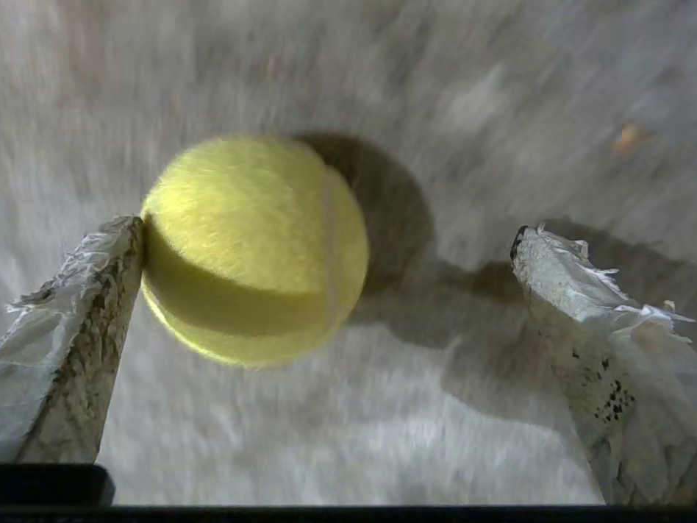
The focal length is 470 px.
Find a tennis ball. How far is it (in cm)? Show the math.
Location: (255, 250)
Opposite edges: (145, 253), (369, 248)
Size in the image = sqrt((369 - 145)**2 + (253 - 248)**2) = 224 px
Real size ~ 5.9 cm
Distance from the camera = focal length * real size / size in the image = 470 * 5.9 / 224 = 12.4 cm
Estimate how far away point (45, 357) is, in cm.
7.7
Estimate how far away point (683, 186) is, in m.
0.118
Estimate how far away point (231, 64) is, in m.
0.156
